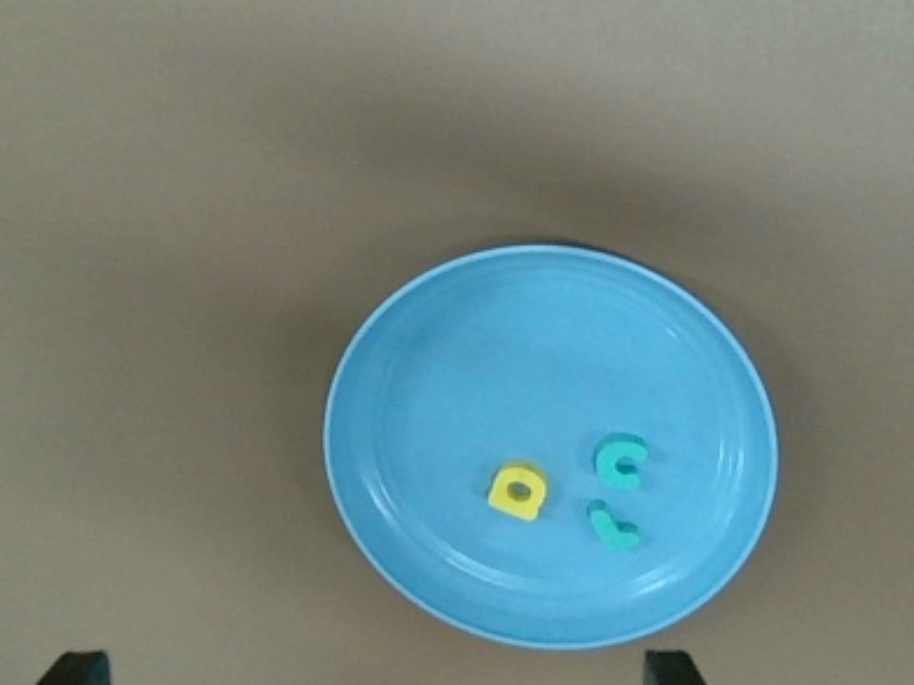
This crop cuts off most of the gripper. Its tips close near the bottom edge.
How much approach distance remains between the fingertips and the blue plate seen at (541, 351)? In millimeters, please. roughly 240 mm
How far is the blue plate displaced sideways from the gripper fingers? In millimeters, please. 56 mm to the right
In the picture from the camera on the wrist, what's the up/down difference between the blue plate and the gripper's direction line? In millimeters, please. 31 mm up
